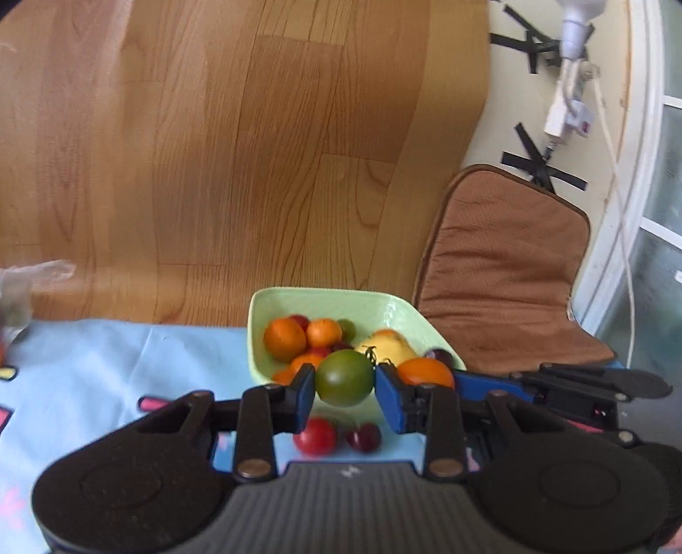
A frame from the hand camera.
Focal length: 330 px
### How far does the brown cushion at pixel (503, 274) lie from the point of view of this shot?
Roughly 44.2 cm.

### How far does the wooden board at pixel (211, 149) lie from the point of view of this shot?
Roughly 28.8 cm.

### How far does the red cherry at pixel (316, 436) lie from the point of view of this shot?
Roughly 19.5 cm.

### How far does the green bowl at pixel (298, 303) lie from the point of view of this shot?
Roughly 34.1 cm.

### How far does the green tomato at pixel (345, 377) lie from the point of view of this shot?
Roughly 14.4 cm.

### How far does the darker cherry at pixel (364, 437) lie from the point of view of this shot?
Roughly 20.3 cm.

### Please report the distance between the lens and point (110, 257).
Roughly 31.1 cm.

